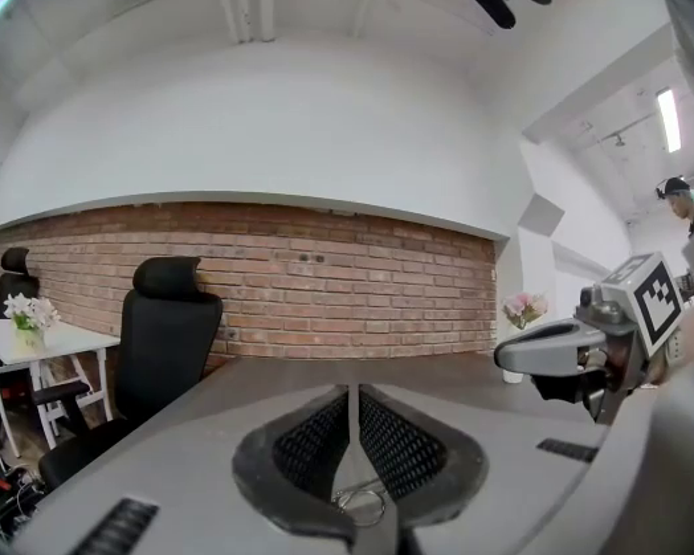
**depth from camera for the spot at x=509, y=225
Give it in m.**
1.00 m.

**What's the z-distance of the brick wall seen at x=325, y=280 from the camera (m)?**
0.90 m.

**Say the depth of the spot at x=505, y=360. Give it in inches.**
6 in.

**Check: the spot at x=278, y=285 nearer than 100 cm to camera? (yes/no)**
Yes.

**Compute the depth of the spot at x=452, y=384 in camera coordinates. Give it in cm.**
55 cm.

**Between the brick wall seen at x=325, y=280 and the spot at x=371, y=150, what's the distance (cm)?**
67 cm.

